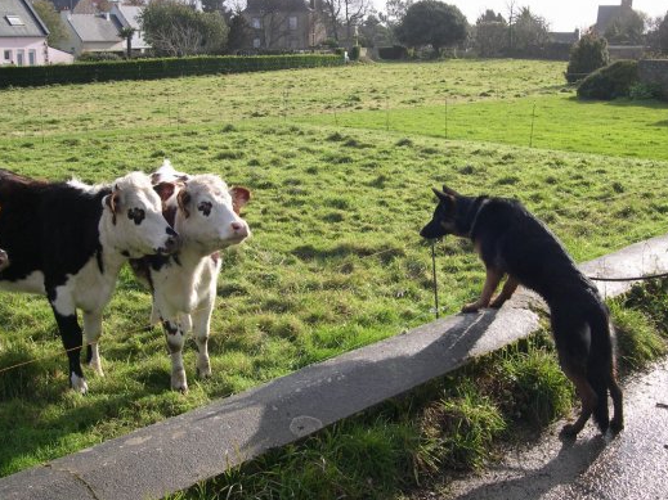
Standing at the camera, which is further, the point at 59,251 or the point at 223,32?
the point at 223,32

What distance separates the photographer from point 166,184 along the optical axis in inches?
236

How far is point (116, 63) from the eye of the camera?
43155 mm

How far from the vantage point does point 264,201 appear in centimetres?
1235

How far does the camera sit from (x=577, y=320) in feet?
16.4

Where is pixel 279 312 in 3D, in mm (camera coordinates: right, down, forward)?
(-552, 644, 7514)

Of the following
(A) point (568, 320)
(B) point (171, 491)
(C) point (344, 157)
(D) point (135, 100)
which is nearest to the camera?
(B) point (171, 491)

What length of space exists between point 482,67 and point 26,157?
132ft

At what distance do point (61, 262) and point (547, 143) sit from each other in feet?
49.9

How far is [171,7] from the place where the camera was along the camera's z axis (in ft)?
213

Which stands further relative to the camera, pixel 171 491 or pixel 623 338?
pixel 623 338

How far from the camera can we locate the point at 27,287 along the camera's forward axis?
251 inches

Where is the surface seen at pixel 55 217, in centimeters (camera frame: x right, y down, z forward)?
(-228, -26, 605)

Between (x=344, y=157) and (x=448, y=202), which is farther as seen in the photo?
(x=344, y=157)

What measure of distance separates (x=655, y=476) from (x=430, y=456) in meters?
1.45

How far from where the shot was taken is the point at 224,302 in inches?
307

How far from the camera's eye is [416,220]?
1111cm

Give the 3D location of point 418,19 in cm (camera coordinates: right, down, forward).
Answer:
(798, -2164, 6922)

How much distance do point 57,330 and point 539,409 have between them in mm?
4544

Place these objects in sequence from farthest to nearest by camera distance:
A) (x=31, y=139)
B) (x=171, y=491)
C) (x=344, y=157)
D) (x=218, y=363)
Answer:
(x=31, y=139), (x=344, y=157), (x=218, y=363), (x=171, y=491)

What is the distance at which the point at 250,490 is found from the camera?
415 cm

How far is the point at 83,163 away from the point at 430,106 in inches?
603

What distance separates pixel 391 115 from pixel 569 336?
1994cm
